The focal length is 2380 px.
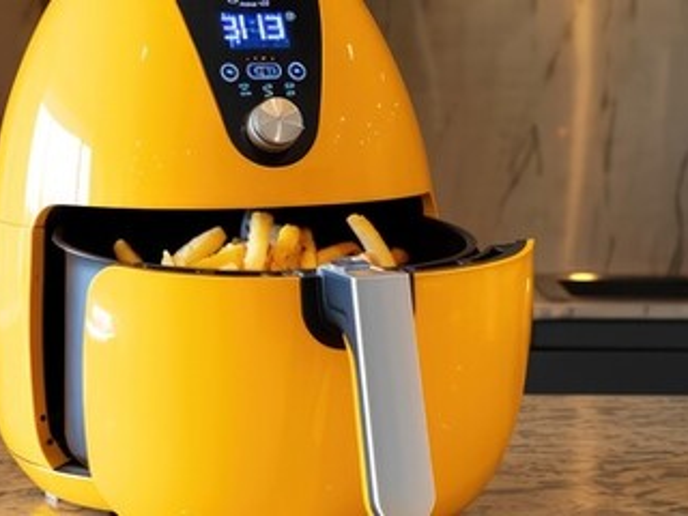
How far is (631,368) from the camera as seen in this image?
3001 mm

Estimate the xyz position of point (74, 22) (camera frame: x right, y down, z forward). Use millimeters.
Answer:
(-155, -135, 1366)

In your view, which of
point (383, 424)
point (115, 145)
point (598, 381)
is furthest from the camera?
point (598, 381)

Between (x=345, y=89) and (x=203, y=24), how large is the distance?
0.30 ft

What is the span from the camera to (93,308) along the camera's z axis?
124 centimetres

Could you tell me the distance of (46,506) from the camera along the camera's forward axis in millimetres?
1392

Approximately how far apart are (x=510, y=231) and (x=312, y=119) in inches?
85.7

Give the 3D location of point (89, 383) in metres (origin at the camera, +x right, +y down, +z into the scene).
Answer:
(-0.13, 0.07, 1.25)

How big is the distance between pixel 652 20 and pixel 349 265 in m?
2.34

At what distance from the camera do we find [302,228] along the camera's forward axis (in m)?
1.37

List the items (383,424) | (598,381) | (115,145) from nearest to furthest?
(383,424)
(115,145)
(598,381)

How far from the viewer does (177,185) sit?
132cm

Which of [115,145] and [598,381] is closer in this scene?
[115,145]

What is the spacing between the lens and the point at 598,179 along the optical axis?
3498 millimetres

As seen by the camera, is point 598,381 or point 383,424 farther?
point 598,381

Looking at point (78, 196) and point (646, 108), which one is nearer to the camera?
point (78, 196)

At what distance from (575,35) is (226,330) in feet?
7.59

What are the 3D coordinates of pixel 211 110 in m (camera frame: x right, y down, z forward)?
(-0.07, -0.08, 1.33)

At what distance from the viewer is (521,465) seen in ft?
4.97

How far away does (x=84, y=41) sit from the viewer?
1.35 m

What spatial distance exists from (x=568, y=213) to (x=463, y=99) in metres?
0.23

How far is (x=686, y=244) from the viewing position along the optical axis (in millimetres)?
3516

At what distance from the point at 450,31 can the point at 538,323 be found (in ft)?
1.92
